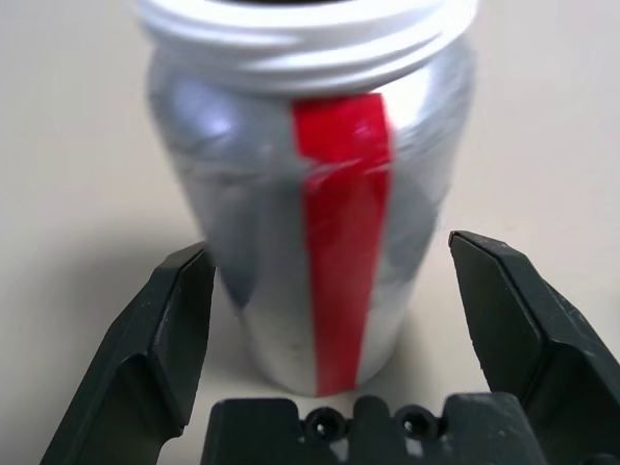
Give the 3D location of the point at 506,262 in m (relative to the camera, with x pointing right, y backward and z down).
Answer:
(0.046, -0.096, 0.007)

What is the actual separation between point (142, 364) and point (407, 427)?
4.9cm

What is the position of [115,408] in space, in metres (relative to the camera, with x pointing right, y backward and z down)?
(-0.034, -0.071, 0.031)

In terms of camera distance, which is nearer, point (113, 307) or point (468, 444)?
point (468, 444)

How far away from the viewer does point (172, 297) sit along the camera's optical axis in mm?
89

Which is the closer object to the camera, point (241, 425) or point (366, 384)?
point (241, 425)

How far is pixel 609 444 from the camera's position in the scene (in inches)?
2.57

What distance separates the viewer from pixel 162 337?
3.16 inches

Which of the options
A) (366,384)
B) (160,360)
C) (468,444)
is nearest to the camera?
(468,444)

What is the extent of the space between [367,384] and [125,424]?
0.287ft

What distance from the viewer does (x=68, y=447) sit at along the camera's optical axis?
0.061 metres

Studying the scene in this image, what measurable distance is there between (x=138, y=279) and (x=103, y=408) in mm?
106

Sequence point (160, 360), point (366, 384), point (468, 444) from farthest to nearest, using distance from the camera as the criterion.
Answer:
1. point (366, 384)
2. point (160, 360)
3. point (468, 444)

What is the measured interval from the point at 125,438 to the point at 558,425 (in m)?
0.080

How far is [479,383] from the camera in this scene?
0.139 metres

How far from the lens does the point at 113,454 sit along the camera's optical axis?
0.069m

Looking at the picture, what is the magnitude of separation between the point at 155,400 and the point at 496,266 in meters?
0.081

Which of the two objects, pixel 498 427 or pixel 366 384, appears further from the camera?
pixel 366 384

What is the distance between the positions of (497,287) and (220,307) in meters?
0.107

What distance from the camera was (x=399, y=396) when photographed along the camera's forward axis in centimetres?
13.7

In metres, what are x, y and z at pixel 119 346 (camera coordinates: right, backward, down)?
(-0.036, -0.077, 0.022)

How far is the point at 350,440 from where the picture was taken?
56 millimetres

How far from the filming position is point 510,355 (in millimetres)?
87
